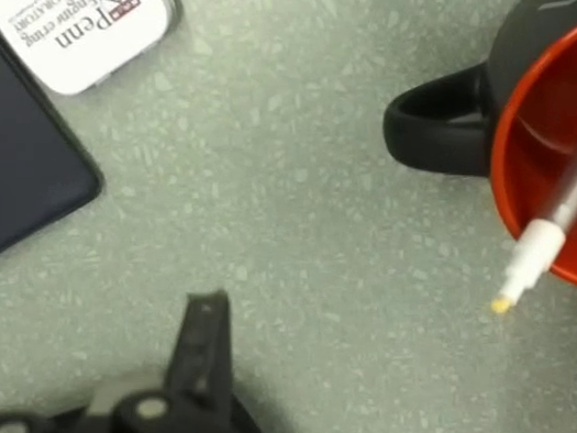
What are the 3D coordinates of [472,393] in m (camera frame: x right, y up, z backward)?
(0.083, -0.080, -0.364)

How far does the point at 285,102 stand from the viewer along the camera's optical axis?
1.020ft

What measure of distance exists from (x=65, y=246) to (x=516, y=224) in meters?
0.203

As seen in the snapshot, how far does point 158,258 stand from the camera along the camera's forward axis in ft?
1.146

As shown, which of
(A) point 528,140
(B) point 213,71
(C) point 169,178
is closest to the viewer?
(A) point 528,140

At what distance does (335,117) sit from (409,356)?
0.117 m

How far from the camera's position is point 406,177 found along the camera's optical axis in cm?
32.0

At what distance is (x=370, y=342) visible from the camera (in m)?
0.358

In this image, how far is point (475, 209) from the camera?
32.3cm

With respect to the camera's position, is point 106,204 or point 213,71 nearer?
point 213,71

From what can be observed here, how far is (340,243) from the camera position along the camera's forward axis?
337 millimetres

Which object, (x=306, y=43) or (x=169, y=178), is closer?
(x=306, y=43)

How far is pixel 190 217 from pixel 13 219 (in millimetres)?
74

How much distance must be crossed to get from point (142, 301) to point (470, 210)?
0.149 m

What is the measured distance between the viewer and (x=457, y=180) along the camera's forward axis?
0.318 m

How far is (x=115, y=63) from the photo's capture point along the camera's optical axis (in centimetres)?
29.6

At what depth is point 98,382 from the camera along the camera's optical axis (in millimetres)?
385

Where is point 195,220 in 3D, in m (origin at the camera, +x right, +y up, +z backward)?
(-0.039, -0.002, -0.339)

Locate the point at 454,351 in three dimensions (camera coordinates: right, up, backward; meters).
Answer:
(0.073, -0.059, -0.355)

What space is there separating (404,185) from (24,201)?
0.511ft

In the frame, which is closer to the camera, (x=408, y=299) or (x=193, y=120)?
(x=193, y=120)

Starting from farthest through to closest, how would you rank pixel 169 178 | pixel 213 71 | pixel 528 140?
pixel 169 178 → pixel 213 71 → pixel 528 140

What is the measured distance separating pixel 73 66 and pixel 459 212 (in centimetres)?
16.0
